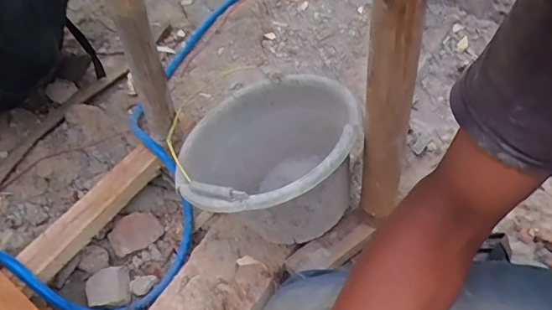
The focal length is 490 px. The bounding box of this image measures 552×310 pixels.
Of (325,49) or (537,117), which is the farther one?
(325,49)

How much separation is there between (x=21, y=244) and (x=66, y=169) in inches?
8.83

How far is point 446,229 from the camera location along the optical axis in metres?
0.388

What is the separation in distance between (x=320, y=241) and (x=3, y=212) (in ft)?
2.239

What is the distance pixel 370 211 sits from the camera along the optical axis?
861 mm

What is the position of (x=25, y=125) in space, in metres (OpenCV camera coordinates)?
(-0.618, -0.073, 1.205)

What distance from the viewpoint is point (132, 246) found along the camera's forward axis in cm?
97.7

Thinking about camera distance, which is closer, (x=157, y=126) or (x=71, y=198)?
(x=157, y=126)

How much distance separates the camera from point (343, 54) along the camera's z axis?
1281mm

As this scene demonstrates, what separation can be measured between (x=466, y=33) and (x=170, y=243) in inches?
36.34

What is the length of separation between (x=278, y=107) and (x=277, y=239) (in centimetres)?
23.1

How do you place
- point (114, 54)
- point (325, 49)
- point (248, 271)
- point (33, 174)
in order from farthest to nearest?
1. point (114, 54)
2. point (325, 49)
3. point (33, 174)
4. point (248, 271)

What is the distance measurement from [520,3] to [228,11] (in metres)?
1.260

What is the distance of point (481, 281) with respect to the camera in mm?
444

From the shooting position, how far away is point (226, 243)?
896mm

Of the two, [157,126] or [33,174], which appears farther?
[33,174]

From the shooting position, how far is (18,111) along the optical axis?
120.7 centimetres

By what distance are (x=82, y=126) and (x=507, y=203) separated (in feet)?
3.329

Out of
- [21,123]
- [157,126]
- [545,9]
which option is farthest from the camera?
[21,123]

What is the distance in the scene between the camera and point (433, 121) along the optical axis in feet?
3.553

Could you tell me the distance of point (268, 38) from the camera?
55.11 inches

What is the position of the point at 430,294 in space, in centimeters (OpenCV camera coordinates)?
(12.2, 11.0, 38.5)

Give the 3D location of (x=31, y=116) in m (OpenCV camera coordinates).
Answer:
(-0.621, -0.097, 1.239)
